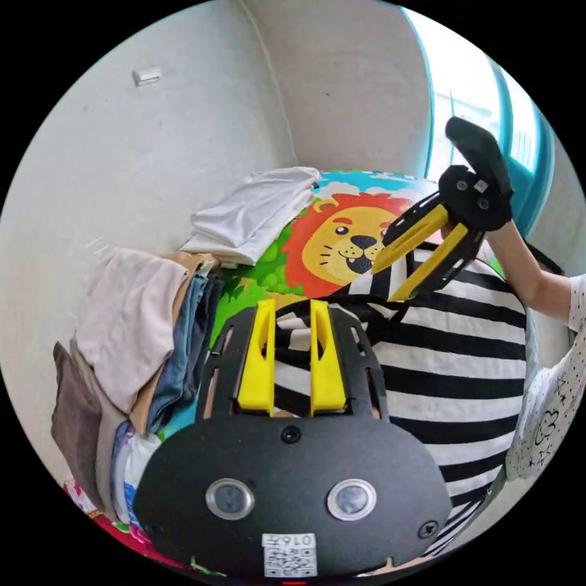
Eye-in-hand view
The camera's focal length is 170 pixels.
From the viewpoint of this photo, the spot at pixel (296, 200) is 18.9 inches away.
Of the two, the spot at pixel (337, 184) and the spot at pixel (365, 412), the one nearest the camera is the spot at pixel (365, 412).
The nearer to the camera, of the spot at pixel (231, 249) and the spot at pixel (356, 385), is the spot at pixel (356, 385).
Looking at the spot at pixel (373, 256) and the spot at pixel (244, 206), the one further back is the spot at pixel (244, 206).
